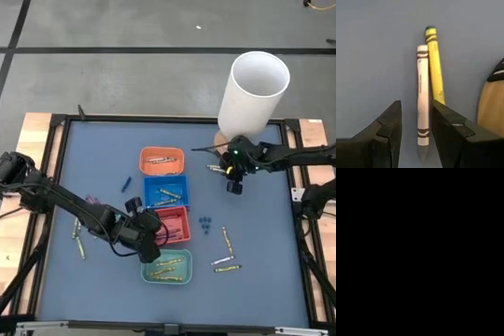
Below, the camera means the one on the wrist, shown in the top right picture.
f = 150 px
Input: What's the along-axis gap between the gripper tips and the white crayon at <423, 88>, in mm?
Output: roughly 12 mm
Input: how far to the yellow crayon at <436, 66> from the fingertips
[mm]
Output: roughly 39 mm
